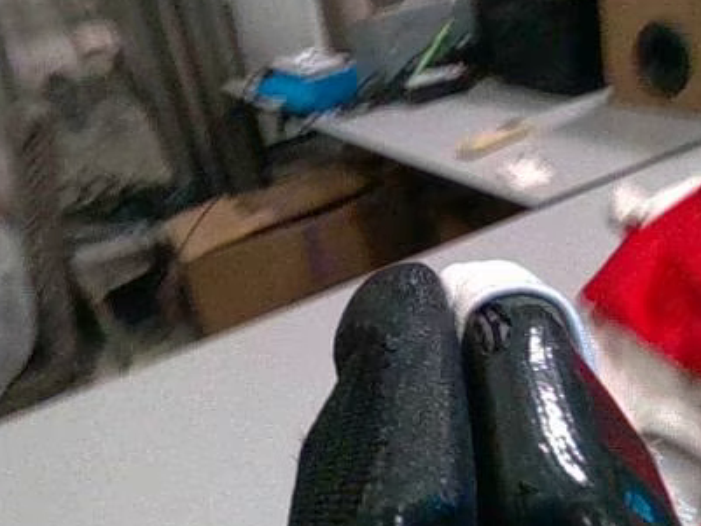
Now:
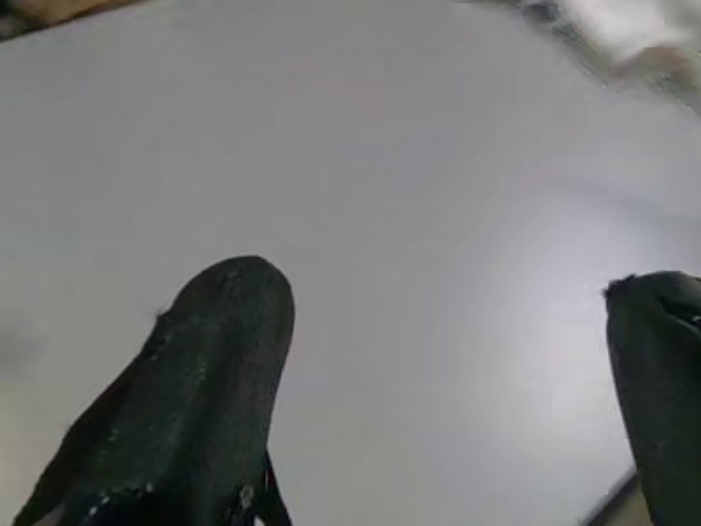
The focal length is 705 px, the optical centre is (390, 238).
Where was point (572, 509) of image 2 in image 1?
out of view
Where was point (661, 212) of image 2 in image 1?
out of view
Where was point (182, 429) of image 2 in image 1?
on the gripper
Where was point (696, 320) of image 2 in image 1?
on the gripper
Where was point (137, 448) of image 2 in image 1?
on the gripper
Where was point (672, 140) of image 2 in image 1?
out of view
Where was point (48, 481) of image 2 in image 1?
on the gripper
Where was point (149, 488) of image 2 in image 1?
on the gripper
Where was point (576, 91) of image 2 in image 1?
out of view
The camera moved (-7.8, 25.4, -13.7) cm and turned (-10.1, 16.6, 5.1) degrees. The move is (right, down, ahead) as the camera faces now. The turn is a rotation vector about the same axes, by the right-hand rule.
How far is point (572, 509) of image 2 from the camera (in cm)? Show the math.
In image 1: out of view, so can't triangulate
Estimated depth ≈ 21.7 cm
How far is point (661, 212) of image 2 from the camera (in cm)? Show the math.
In image 1: out of view, so can't triangulate
Estimated depth ≈ 33.5 cm
